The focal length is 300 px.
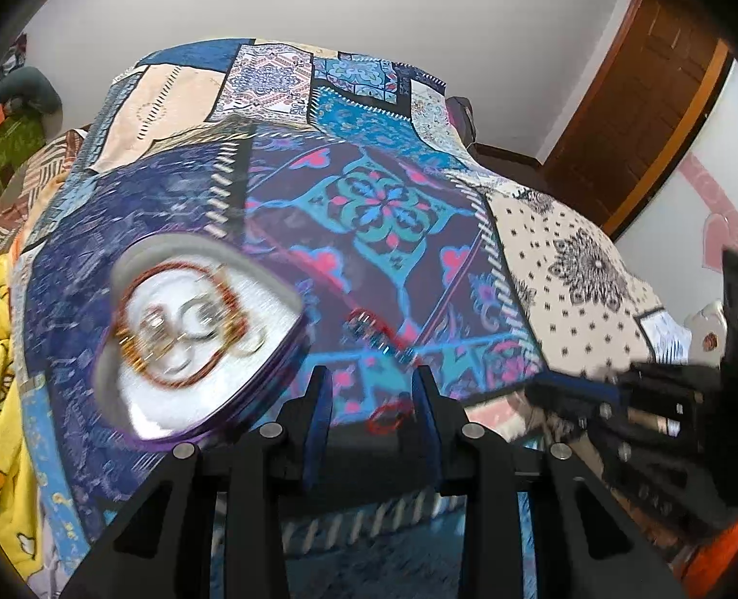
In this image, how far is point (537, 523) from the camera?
0.168 ft

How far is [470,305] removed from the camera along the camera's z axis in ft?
0.639

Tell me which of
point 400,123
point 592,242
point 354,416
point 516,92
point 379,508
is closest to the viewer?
point 379,508

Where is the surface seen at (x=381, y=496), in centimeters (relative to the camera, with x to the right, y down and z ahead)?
(0.5, 8.8, 11.1)

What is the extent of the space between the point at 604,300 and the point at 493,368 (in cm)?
13.9

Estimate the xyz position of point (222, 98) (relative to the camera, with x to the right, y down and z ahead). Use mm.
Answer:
(-256, -348, 380)

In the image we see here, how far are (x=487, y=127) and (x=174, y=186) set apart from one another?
190.5 centimetres

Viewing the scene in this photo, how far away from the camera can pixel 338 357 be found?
149 millimetres

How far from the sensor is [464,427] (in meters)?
0.078

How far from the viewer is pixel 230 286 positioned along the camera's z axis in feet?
0.420

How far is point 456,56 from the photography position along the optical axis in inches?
42.22

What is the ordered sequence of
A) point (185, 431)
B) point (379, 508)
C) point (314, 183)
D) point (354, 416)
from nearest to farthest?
point (185, 431) < point (379, 508) < point (354, 416) < point (314, 183)

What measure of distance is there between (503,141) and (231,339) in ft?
6.918

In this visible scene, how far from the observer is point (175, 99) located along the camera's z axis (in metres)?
0.332

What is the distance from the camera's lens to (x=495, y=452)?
0.218 ft

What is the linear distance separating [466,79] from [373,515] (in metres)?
1.764

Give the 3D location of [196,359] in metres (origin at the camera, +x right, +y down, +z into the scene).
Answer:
(-0.071, 0.025, 0.106)

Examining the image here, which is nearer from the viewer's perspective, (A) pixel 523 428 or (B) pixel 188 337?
(B) pixel 188 337

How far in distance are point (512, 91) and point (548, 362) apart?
1837mm

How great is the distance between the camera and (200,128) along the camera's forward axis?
1.023 feet

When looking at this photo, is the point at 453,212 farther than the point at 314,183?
Yes

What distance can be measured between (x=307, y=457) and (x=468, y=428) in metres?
0.047

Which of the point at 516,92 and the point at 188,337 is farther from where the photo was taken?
the point at 516,92
